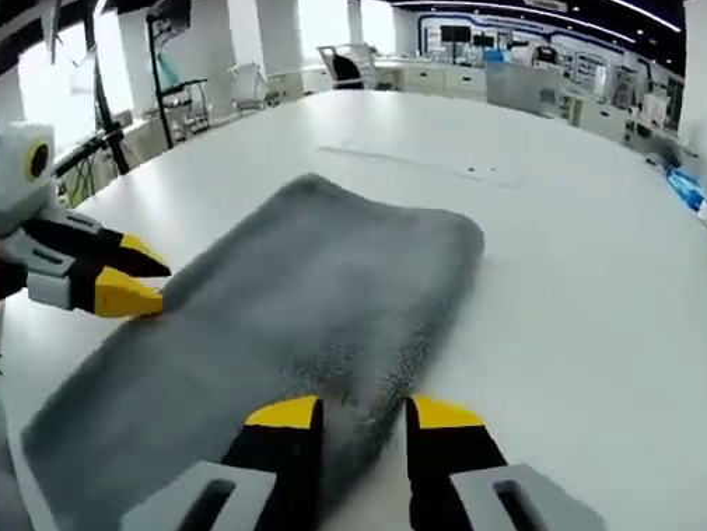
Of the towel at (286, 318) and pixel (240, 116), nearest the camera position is the towel at (286, 318).
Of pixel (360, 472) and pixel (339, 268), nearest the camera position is pixel (360, 472).
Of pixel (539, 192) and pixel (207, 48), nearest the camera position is pixel (539, 192).
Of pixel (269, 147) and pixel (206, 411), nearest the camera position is pixel (206, 411).
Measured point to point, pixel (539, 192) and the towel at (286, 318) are 31cm apart.
